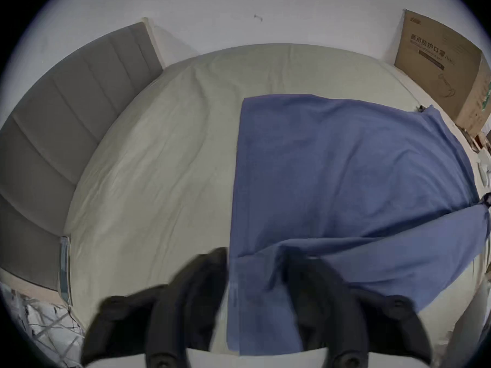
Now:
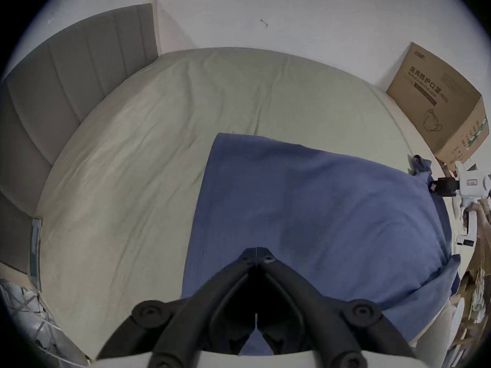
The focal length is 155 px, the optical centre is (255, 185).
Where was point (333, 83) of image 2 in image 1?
[341, 62]
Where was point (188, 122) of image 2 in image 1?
[207, 120]
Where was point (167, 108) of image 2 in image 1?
[184, 111]
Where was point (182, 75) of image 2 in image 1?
[192, 80]
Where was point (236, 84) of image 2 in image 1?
[247, 78]
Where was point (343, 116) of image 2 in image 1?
[358, 91]
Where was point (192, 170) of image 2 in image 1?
[219, 162]
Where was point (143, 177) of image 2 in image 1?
[170, 177]
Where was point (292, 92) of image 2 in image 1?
[303, 75]
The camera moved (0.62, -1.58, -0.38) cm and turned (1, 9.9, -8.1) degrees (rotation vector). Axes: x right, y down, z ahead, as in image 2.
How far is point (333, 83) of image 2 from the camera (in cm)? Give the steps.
Same point in image 1: (341, 62)
Lens distortion: too large to triangulate
Estimated depth ≈ 45.1 cm
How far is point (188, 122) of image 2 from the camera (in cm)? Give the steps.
Same point in image 1: (207, 120)
Lens distortion: too large to triangulate
Estimated depth ≈ 23.6 cm
